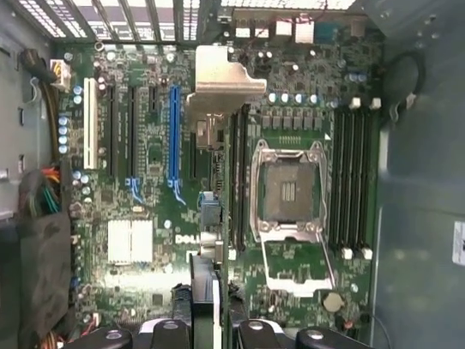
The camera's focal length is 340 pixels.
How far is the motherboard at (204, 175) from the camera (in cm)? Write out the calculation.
Actual size ≈ 30.2 cm
Edges: (72, 175), (374, 177)
Size in the image = √((374 − 72)² + (177 − 175)²) = 302 px
Distance from the camera = focal length × actual size ÷ size in the image = 340 × 30.2 ÷ 302 = 34.0 cm
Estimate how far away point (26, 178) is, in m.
0.276
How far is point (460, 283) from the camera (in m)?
0.234
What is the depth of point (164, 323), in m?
0.108
